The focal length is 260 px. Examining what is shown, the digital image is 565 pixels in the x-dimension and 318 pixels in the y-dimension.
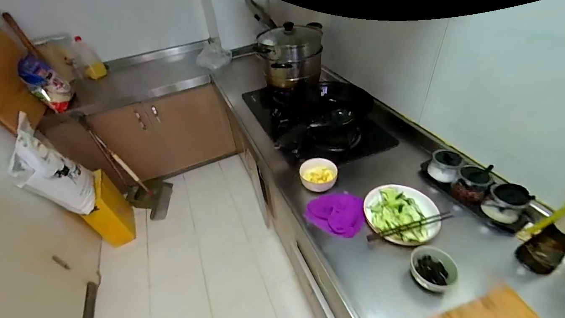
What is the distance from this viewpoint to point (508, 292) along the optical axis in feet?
1.802

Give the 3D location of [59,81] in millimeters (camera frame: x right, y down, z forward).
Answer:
(-1307, -457, 1531)

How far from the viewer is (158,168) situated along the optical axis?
6.518 ft

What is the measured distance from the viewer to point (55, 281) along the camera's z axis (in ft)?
4.063

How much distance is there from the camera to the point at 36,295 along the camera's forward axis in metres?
1.110

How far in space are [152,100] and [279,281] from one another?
139.7 cm

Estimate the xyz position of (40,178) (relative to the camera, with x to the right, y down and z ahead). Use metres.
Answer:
(-1.154, 0.091, 1.244)

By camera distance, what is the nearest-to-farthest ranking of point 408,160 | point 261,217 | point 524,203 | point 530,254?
point 530,254
point 524,203
point 408,160
point 261,217

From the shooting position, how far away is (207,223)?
175.2 centimetres

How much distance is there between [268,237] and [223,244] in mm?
283

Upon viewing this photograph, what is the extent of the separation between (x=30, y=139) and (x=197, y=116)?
3.252 feet

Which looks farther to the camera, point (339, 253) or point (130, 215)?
point (130, 215)

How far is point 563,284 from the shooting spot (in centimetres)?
61.8

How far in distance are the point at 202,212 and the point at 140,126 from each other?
0.723 m

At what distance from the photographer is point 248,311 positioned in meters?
1.350

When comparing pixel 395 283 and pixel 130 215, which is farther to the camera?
pixel 130 215

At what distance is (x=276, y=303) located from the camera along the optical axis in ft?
4.533

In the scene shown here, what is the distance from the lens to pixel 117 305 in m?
1.421

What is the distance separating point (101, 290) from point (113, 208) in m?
0.486

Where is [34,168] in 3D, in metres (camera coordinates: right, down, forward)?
(-1.161, 0.046, 1.219)

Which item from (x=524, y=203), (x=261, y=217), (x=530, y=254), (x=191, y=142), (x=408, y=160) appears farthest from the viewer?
(x=191, y=142)

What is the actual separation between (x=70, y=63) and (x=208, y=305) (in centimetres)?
179.0
